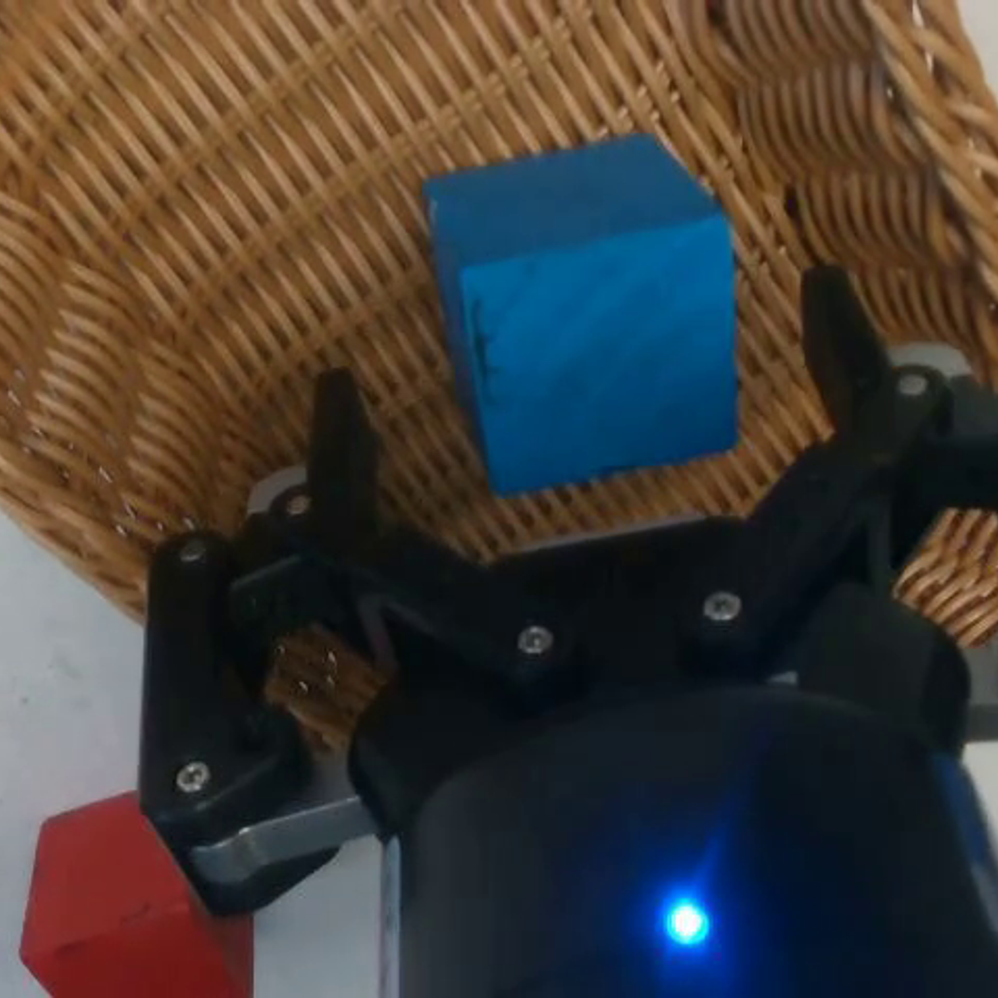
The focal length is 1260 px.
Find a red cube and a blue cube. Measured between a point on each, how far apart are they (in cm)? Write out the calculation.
Red cube: pixel (121, 915), depth ≈ 34.6 cm
Blue cube: pixel (591, 312), depth ≈ 22.8 cm
Difference in the image plane ≈ 18.4 cm
Depth difference = 34.6 - 22.8 = 11.8 cm
Total distance = sqrt(difference in the image plane^2 + depth difference^2) = sqrt(18.4^2 + 11.8^2) = 21.9 cm
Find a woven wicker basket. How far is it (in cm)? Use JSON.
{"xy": [69, 271], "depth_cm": 26.4}
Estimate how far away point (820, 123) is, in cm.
25.0
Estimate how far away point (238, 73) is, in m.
0.252
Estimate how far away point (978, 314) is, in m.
0.261
